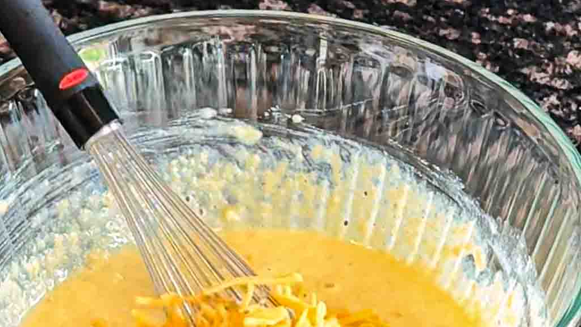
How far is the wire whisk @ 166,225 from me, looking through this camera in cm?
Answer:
56.4 cm
